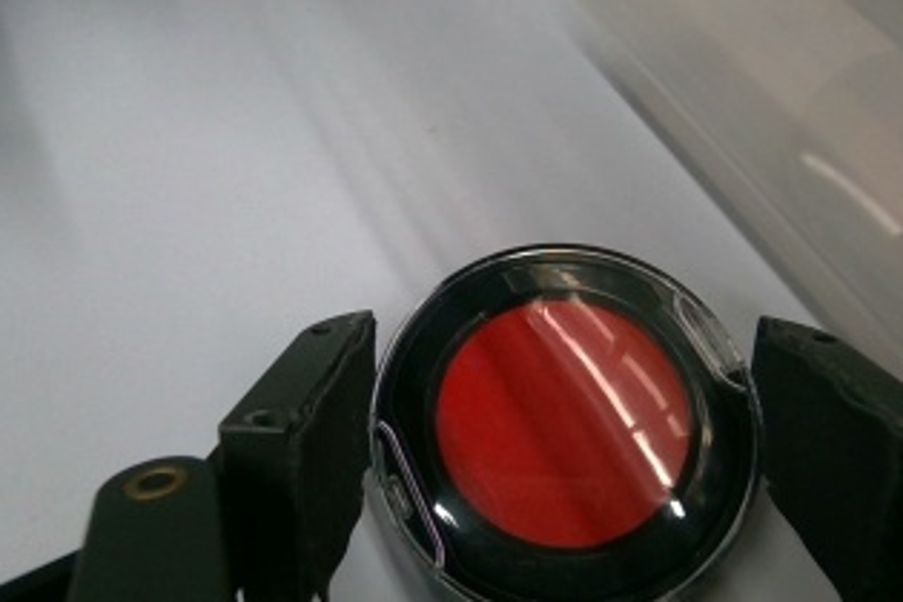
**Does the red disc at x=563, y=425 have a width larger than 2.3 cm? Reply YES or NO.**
YES

